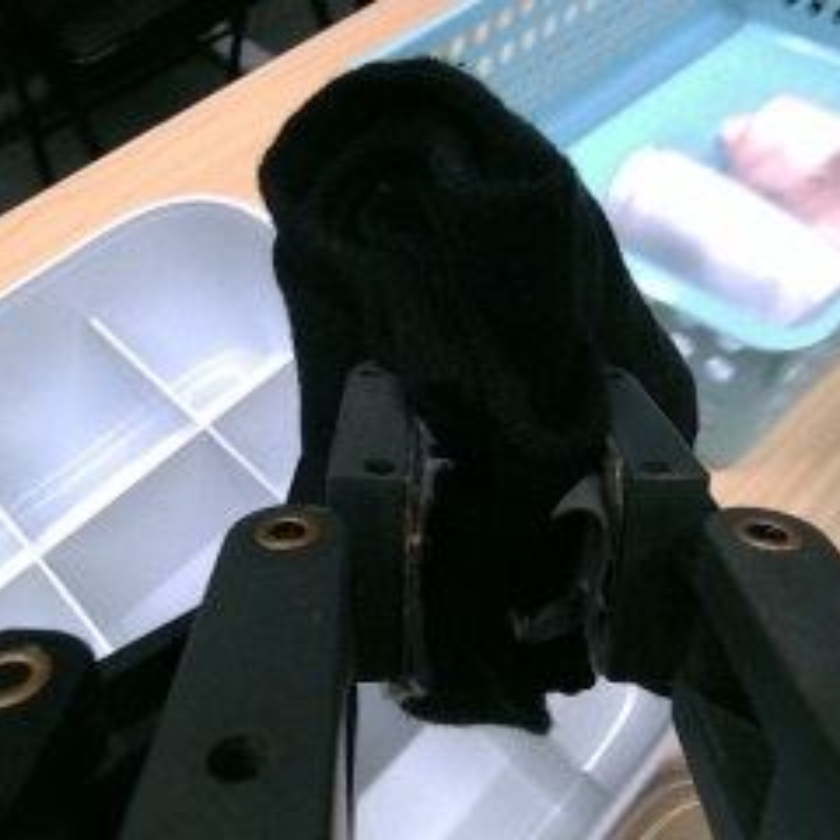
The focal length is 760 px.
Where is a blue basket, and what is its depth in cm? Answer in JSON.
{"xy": [628, 75], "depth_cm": 41.9}
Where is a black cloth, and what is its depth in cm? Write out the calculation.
Position in the image: (453, 271)
Opposite edges: (309, 102), (572, 588)
Size in pixels = √((572 − 309)² + (588 − 102)²) = 553 px
Actual size ≈ 7.0 cm
Distance = focal length × actual size / size in pixels = 760 × 7.0 / 553 = 9.6 cm
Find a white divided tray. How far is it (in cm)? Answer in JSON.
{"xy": [15, 488], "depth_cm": 28.5}
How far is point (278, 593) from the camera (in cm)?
6.4
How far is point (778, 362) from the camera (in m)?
0.219
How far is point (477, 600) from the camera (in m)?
0.094
